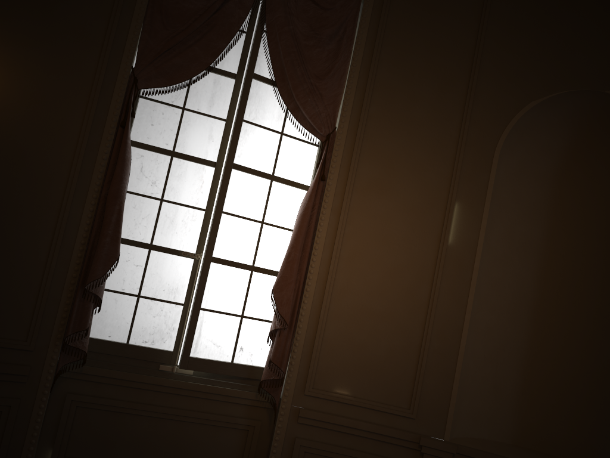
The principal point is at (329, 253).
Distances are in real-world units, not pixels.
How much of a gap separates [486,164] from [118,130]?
2.26 meters

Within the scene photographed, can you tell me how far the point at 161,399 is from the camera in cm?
335

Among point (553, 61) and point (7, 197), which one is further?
point (553, 61)

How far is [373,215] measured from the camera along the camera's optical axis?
340 centimetres

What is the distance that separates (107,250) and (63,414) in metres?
1.07

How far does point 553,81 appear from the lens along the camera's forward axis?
3.32m

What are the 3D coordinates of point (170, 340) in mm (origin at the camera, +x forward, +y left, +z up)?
(3380, 1019, -555)

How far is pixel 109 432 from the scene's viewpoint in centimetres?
326

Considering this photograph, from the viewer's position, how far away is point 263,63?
139 inches

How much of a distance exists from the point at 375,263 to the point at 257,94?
1366 millimetres

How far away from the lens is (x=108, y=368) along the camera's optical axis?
3.25m

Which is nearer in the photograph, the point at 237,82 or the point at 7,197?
the point at 7,197

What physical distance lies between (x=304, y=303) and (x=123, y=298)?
114 centimetres

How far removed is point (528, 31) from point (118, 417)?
3575 millimetres

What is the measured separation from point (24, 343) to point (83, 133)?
121 centimetres

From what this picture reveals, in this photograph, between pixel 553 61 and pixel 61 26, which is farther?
pixel 553 61

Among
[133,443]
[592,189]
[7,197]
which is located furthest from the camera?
[592,189]

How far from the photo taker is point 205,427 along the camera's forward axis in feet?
11.2

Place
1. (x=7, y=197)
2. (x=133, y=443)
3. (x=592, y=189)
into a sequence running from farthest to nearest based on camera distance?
1. (x=592, y=189)
2. (x=133, y=443)
3. (x=7, y=197)

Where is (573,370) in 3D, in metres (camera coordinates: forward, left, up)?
(3.38, -1.56, -0.75)

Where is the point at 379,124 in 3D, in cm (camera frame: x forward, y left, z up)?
(347, -33, 84)

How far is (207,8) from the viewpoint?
327cm

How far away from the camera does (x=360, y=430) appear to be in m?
3.23
